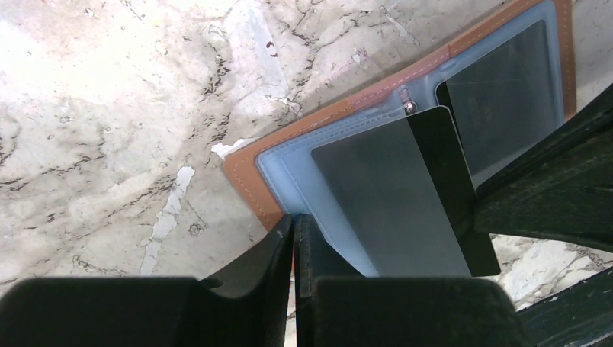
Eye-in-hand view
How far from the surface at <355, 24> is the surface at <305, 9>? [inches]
Roughly 0.8 in in a straight line.

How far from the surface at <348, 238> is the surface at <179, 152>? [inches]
Roughly 3.3 in in a straight line.

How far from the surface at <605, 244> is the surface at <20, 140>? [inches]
Roughly 8.1 in in a straight line.

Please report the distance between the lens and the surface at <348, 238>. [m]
It's 0.155 m away.

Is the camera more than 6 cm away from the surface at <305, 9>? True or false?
True

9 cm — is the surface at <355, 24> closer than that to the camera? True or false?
False

